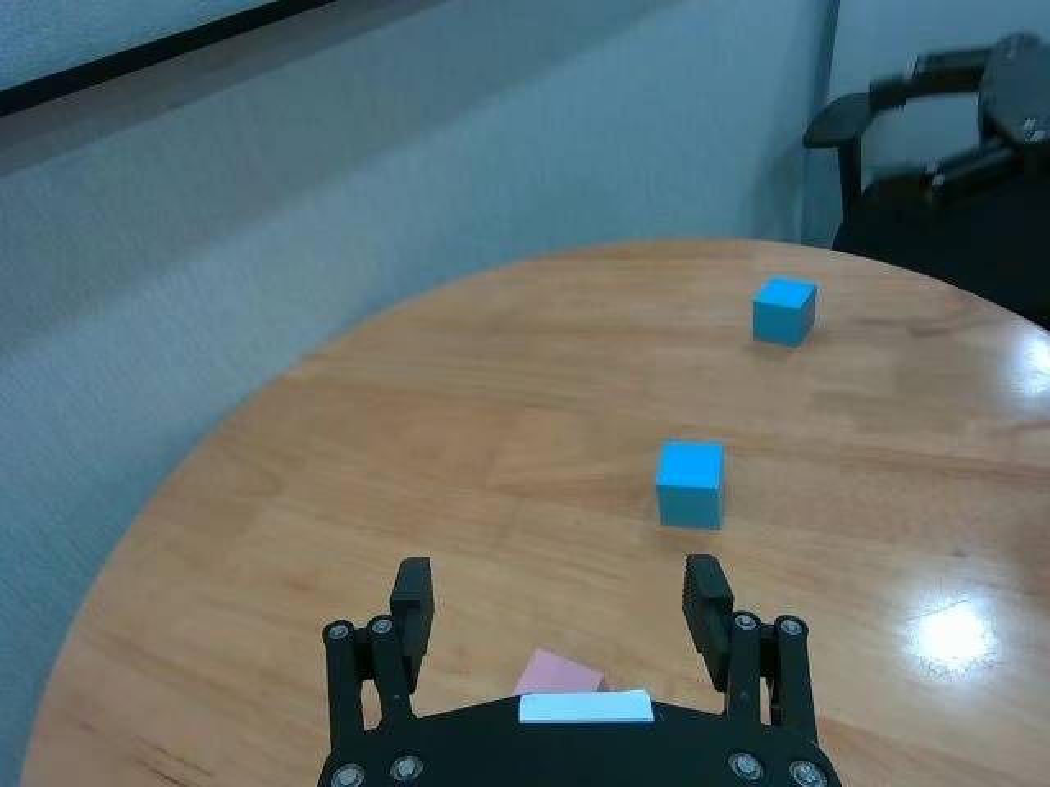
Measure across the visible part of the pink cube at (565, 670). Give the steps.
True size ≈ 2.8 cm
Endpoints: (523, 672), (595, 669)
Size in the image = √((595 − 523)² + (672 − 669)²) = 72 px
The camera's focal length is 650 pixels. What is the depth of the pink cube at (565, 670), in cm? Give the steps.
Distance from the camera = focal length × true size ÷ size in the image = 650 × 2.8 ÷ 72 = 25.3 cm
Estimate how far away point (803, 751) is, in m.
0.096
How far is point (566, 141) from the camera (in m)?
0.745
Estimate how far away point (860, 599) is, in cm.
27.5
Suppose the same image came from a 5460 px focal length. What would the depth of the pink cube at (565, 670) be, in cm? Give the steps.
Distance from the camera = focal length × true size ÷ size in the image = 5460 × 2.8 ÷ 72 = 212.3 cm
